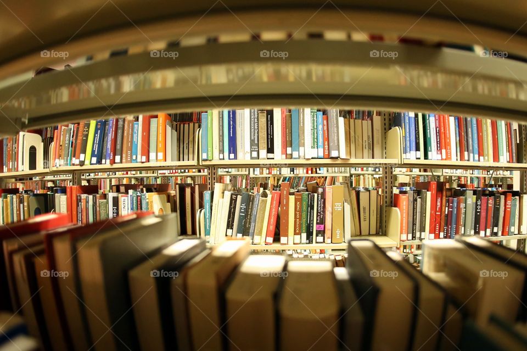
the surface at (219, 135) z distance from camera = 45.8 inches
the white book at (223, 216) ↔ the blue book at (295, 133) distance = 18.6 inches
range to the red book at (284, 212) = 42.7 inches
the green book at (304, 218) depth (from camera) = 43.3 inches
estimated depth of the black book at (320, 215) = 43.4 inches
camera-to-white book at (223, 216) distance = 43.8 inches
